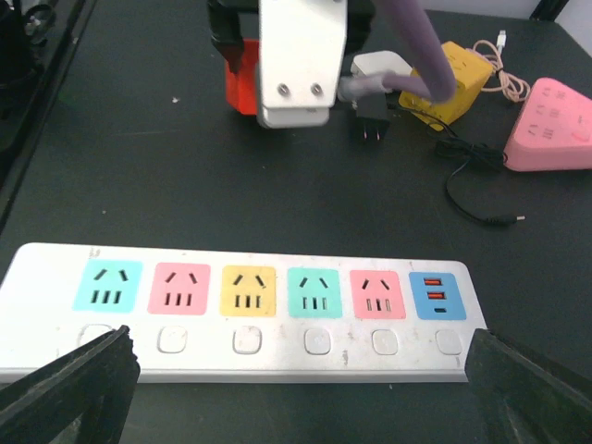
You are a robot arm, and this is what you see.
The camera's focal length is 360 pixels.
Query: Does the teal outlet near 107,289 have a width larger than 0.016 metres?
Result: yes
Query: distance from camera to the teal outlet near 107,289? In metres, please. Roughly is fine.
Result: approx. 0.21 metres
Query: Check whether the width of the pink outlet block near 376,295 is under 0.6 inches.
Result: no
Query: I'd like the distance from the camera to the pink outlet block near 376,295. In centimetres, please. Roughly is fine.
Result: approx. 24 centimetres
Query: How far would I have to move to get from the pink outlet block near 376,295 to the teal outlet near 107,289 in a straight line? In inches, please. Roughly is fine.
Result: approx. 7 inches
